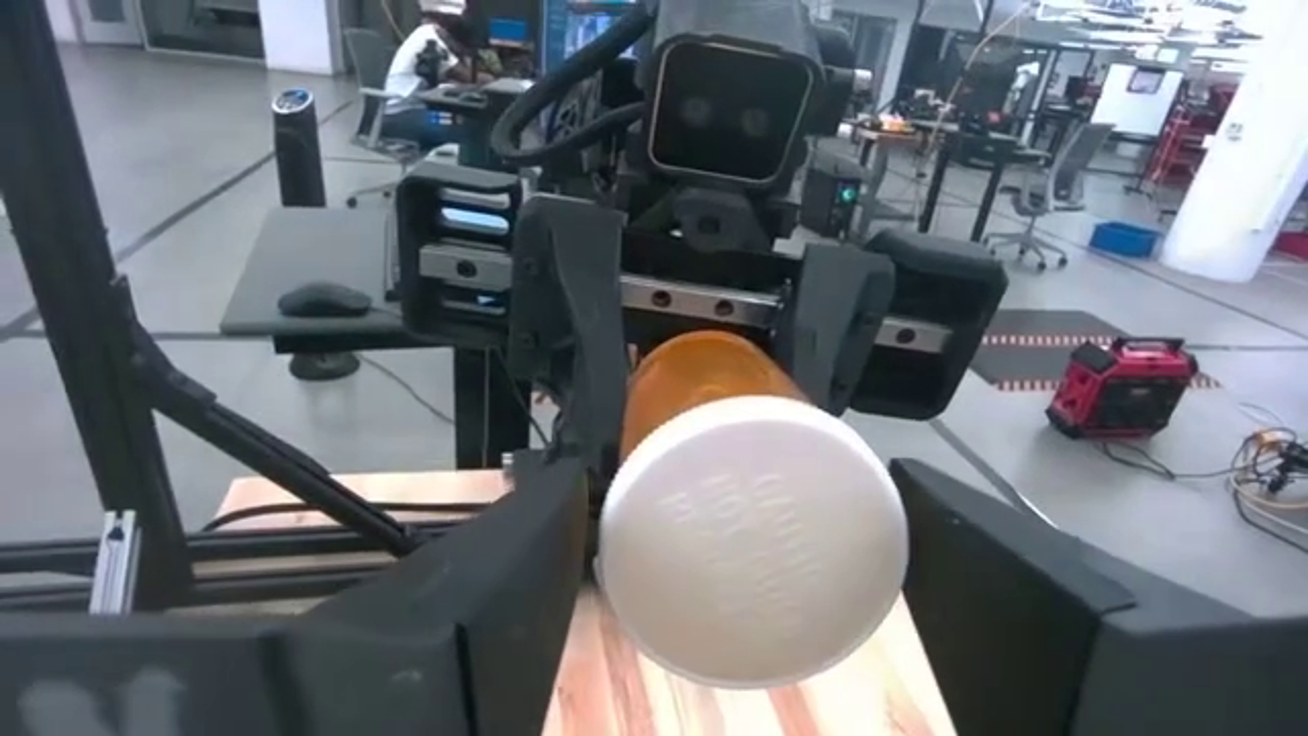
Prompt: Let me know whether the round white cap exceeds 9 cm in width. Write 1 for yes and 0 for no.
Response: 0

